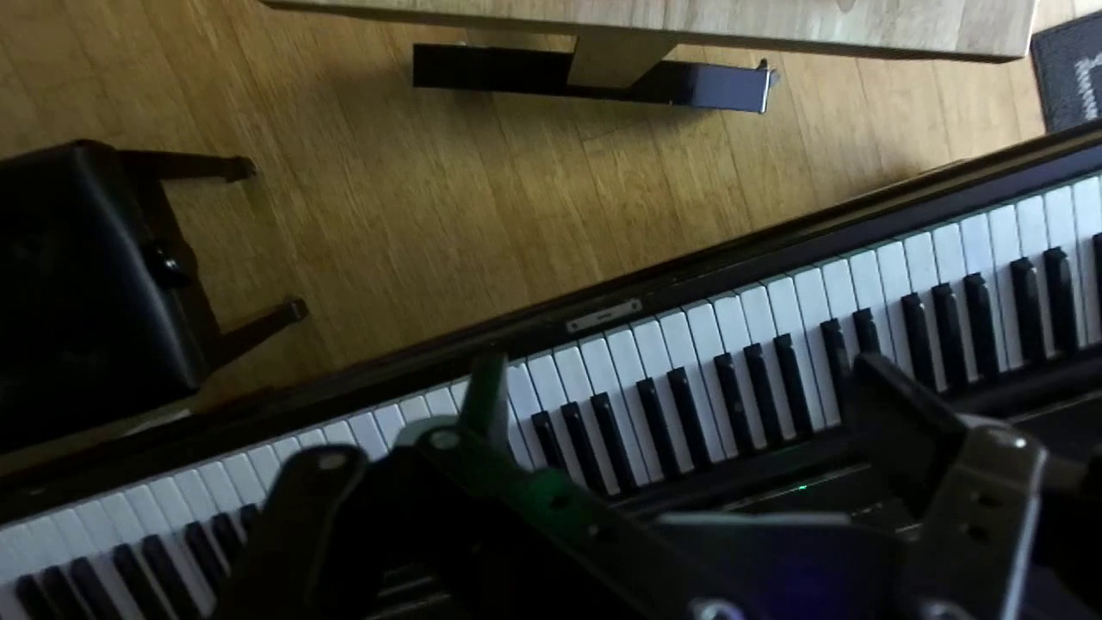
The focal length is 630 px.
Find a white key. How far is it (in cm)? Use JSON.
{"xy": [782, 287], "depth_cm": 52.9}
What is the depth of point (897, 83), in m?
1.208
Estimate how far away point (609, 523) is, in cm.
8.7
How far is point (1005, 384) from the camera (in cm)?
53.6
